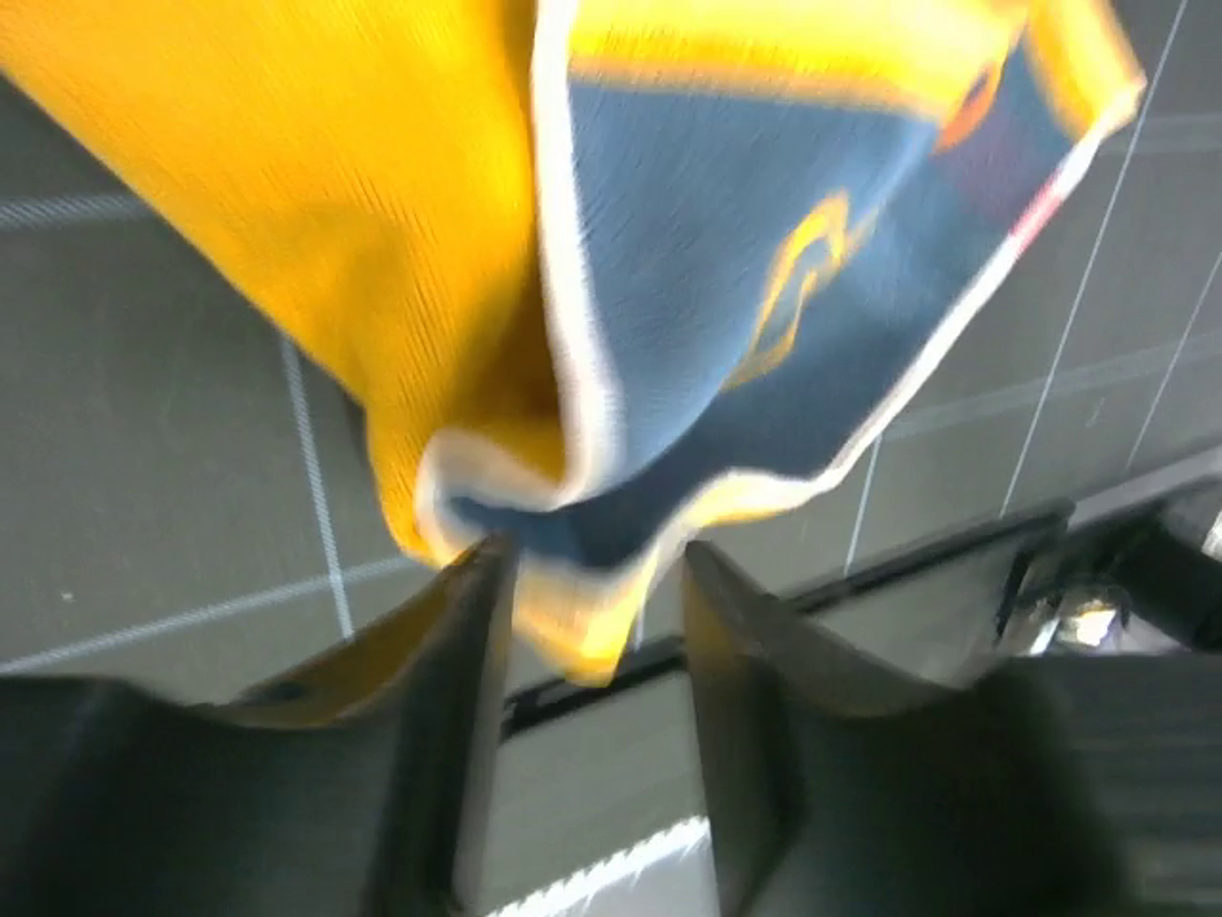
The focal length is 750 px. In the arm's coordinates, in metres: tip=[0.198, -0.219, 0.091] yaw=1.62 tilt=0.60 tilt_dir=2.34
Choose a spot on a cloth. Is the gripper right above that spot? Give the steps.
Cloth: at (625, 258)
Spot straight below the gripper: (508, 454)
Error right in the picture ≈ 0.035 m
Error up in the picture ≈ 0.043 m
Picture right, in the arm's axes = (cos(yaw), sin(yaw)) = (cos(1.62), sin(1.62)) = (-0.049, 0.999)
Picture up, in the arm's axes = (-sin(yaw), cos(yaw)) = (-0.999, -0.049)
Move = error right × picture right + error up × picture up = 0.035 × (-0.049, 0.999) + 0.043 × (-0.999, -0.049) = (-0.045, 0.033) m
Goal = tip + move = (0.198, -0.219) + (-0.045, 0.033) = (0.153, -0.186) m
Distance to move = √((-0.045)² + 0.033²) = 0.056 m
Lined up (within 0.02 m)? 0.056 ≥ 0.02, so no
